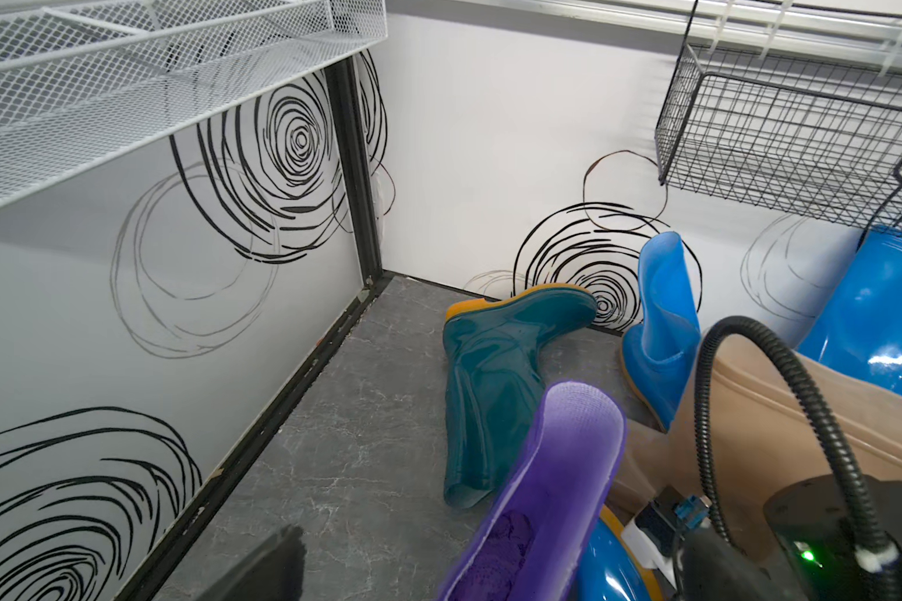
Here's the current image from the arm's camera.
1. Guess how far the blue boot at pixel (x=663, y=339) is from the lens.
0.335m
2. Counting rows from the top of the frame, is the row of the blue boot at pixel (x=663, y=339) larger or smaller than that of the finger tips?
smaller
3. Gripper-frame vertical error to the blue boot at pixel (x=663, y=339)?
down: 0.078m
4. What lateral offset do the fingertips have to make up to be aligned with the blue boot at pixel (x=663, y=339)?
right: 0.145m
